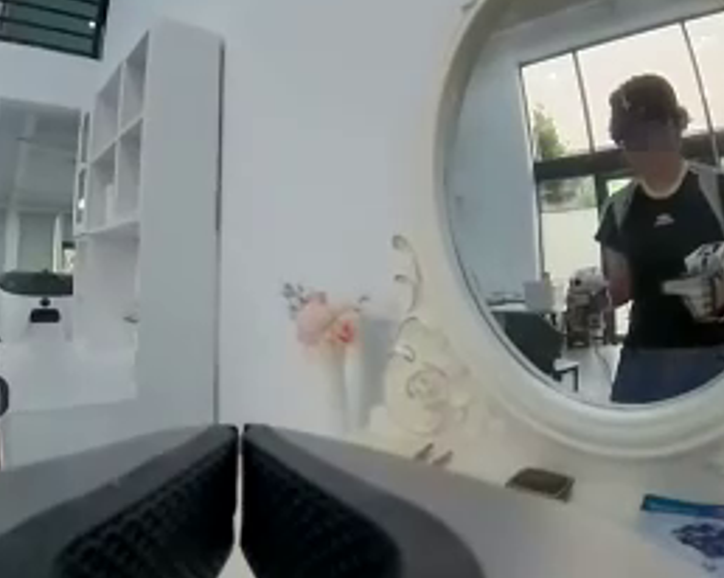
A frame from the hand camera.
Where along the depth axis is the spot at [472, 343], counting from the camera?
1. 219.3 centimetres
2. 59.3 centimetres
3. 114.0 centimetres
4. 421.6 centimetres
2.
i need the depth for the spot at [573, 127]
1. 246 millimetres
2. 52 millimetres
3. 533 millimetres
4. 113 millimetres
3.
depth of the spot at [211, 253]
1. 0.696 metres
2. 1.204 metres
2.
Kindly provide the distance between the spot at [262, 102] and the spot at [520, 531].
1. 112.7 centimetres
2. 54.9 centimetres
1.
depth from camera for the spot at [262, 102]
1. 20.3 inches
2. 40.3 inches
2.
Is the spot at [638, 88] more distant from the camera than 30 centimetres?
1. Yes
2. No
1.
